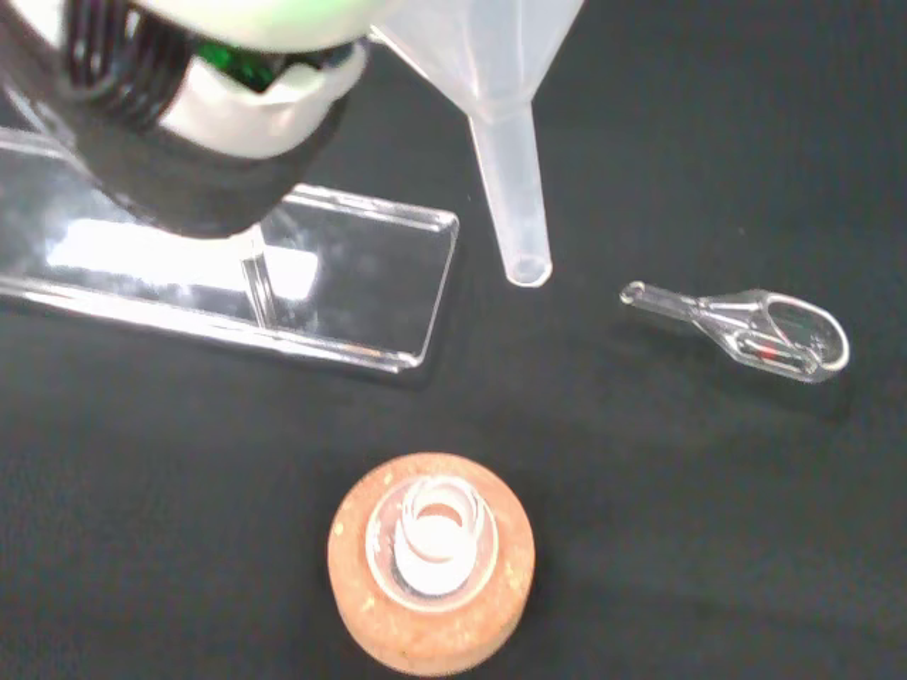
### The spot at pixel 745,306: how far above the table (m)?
0.023

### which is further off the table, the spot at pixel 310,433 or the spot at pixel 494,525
spot at pixel 494,525

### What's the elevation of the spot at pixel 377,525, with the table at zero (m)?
0.032

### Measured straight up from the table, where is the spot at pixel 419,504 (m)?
0.049

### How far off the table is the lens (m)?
0.348

